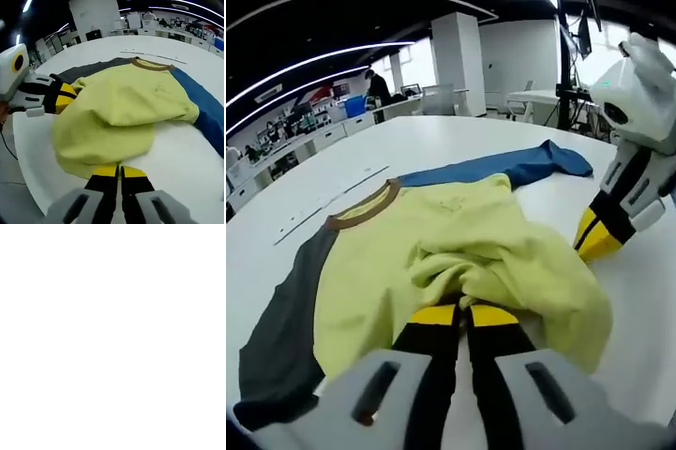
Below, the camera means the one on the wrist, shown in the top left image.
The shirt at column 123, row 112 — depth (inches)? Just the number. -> 5.1
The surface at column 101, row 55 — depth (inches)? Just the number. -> 16.5
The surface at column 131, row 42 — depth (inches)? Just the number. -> 20.3
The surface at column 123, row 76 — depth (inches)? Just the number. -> 9.3
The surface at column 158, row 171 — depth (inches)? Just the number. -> 3.9
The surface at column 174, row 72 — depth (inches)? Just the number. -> 8.5
